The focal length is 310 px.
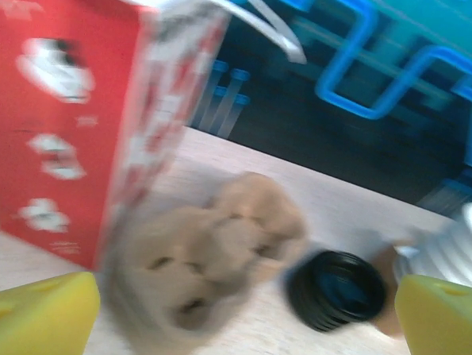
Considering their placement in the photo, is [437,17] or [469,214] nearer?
[469,214]

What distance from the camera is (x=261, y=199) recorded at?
372mm

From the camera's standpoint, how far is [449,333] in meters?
0.07

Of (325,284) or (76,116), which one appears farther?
(325,284)

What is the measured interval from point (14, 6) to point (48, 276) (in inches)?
9.23

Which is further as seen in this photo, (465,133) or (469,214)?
(465,133)

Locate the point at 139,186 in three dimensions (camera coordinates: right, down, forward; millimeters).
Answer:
(-99, 10, 318)

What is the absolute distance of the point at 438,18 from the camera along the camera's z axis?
17.30 inches

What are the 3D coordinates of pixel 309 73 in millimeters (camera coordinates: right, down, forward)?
(118, -167, 493)

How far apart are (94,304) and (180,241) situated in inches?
7.75

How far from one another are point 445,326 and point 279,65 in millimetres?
464

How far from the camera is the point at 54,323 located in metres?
0.07

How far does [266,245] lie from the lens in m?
0.36

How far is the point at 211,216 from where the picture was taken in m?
0.30

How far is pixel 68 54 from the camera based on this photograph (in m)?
0.18

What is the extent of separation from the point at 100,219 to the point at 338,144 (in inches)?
18.16

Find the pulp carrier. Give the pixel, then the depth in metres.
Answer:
(202, 263), 0.292 metres

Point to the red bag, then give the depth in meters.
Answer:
(59,120), 0.209 meters

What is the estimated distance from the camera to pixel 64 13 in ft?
0.55
